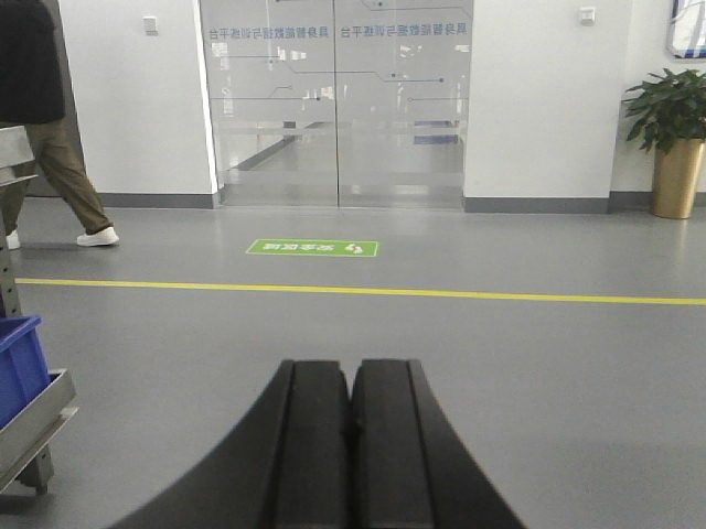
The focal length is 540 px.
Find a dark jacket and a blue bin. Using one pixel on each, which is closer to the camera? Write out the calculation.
Dark jacket: at (30, 76), depth ≈ 253.5 cm
Blue bin: at (23, 364), depth ≈ 116.5 cm
Comparison: 116.5 < 253.5
Closer: blue bin
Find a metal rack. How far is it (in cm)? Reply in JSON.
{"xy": [25, 435], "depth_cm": 113.5}
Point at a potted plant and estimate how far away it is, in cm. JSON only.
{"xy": [670, 105], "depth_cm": 336.2}
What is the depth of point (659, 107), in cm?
340.9
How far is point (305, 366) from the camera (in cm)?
13.6
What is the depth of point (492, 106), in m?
3.641
